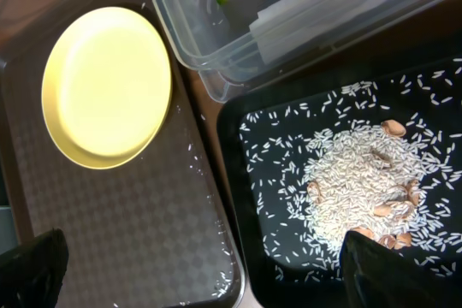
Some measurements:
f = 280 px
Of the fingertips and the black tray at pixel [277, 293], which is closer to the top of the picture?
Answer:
The fingertips.
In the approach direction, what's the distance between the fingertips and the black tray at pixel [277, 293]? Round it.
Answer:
4 inches.
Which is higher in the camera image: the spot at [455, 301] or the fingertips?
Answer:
The fingertips.
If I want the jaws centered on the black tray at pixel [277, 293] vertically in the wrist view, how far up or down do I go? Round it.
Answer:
Down: 6 inches.
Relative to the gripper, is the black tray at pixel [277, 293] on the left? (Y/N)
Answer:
N.
